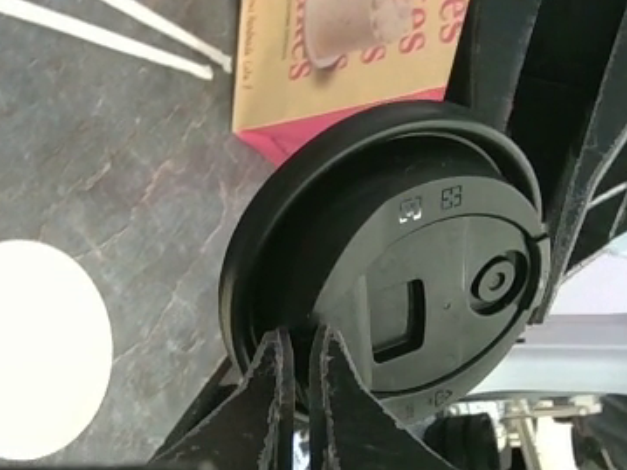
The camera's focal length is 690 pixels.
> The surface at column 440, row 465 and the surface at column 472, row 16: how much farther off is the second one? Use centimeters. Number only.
13.9
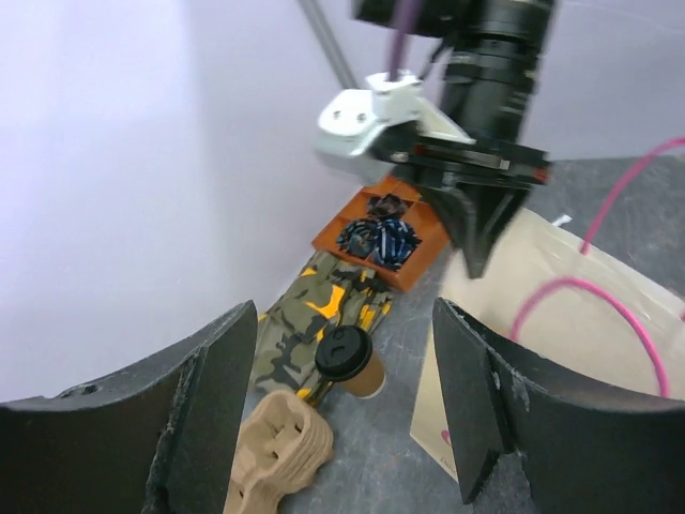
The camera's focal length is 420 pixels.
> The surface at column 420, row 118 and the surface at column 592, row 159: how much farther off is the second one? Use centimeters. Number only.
55.4
